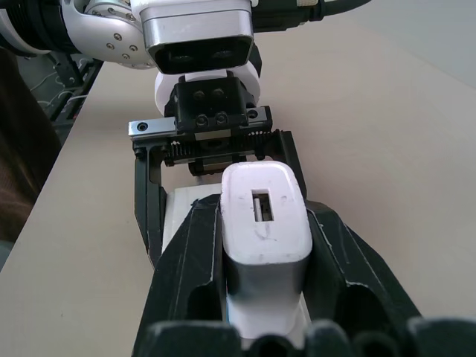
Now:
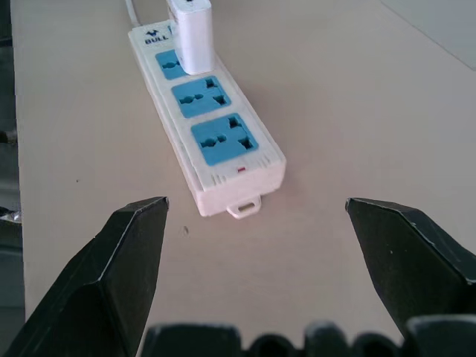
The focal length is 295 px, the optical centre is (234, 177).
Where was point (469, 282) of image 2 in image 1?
on the gripper
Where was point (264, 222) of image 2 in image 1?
out of view
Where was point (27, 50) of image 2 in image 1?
[66, 173]
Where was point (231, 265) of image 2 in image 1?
out of view
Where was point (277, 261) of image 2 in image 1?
out of view
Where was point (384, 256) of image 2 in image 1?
on the gripper
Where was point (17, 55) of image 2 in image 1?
[50, 179]
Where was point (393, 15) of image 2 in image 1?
out of view
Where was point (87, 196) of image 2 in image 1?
out of view
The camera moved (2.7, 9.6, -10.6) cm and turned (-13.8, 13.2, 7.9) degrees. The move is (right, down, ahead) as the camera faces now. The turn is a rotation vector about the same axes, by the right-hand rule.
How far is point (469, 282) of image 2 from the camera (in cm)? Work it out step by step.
Match in image 1: it moves with the camera, so can't triangulate
Estimated depth ≈ 5.6 cm
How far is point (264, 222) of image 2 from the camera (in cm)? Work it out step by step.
Match in image 1: out of view, so can't triangulate
Estimated depth ≈ 19.6 cm
